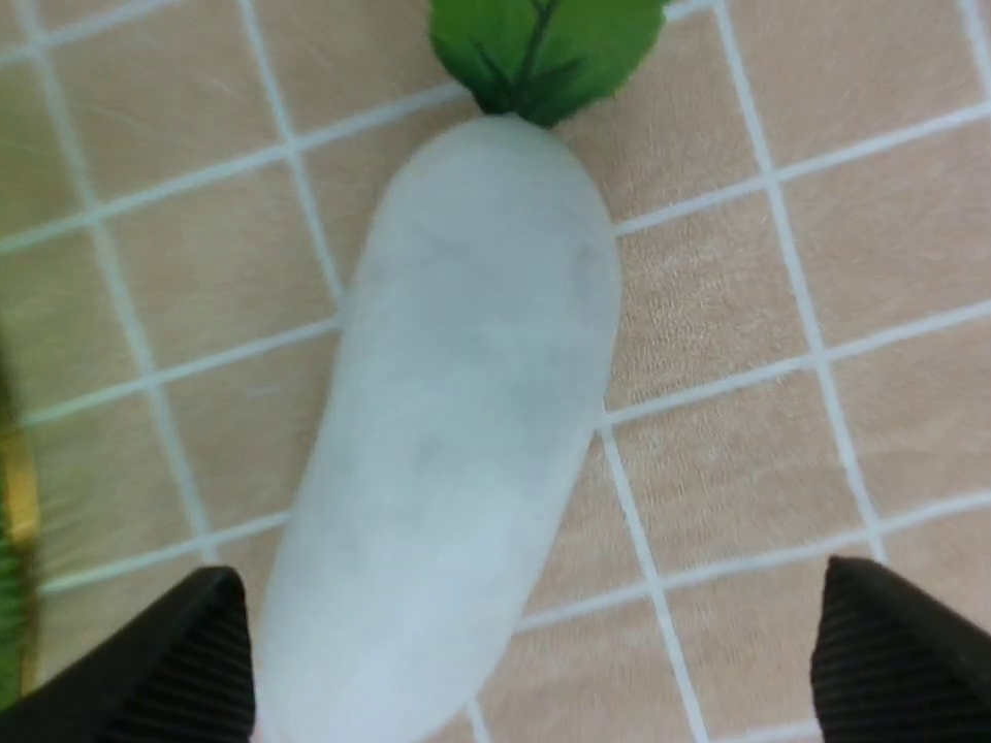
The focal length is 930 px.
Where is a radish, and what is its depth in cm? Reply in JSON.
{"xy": [461, 416], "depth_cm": 14.7}
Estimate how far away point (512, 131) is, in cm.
15.5
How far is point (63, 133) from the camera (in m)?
0.203
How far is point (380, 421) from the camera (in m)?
0.154
